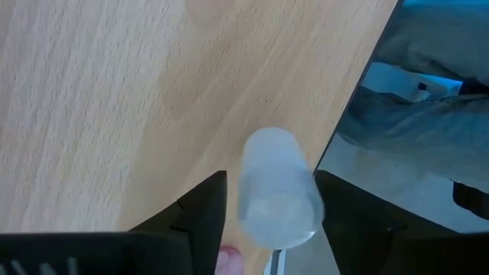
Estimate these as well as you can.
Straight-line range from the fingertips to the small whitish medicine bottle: 1.9 cm.
